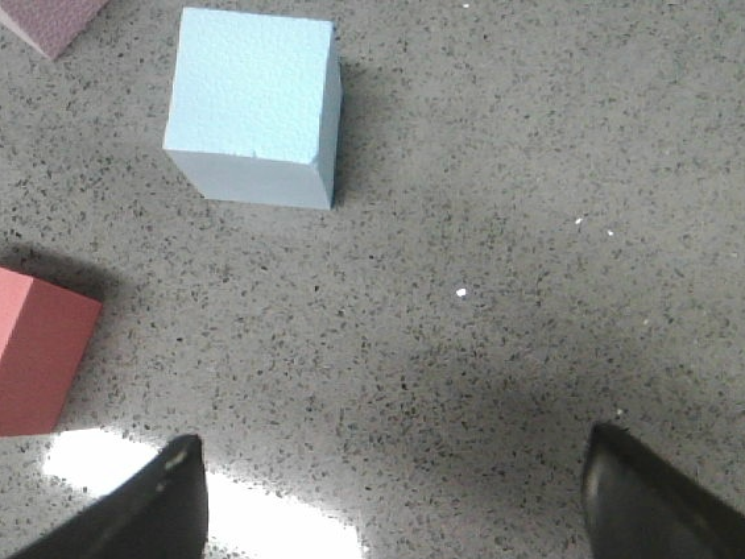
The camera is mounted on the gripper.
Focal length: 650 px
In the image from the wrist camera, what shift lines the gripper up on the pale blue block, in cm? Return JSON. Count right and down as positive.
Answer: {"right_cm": -5.7, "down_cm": -4.7}
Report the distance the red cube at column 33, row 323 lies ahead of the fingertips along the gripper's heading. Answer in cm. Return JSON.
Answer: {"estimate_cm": 13.2}
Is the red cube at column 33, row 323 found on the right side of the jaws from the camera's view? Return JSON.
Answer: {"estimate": false}
